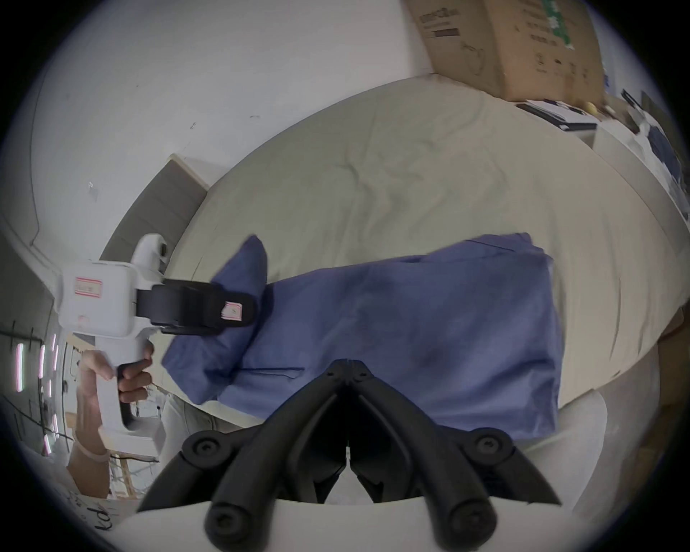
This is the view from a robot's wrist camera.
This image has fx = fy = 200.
[request] From the viewpoint of this shot, is the surface at <330, 385> under 4 inches away?
1: No
2: Yes
[reply] 2
[request] Does the surface at <323, 384> lie beyond 1.4 inches of the camera?
1: No
2: Yes
[reply] 2
[request] For this image, is the surface at <233, 338> less than 4 inches away from the camera?
1: No
2: Yes
[reply] 1
[request] Which is the more distant of the surface at <402, 421> and the surface at <306, 194>?
1: the surface at <402, 421>
2: the surface at <306, 194>
[reply] 2
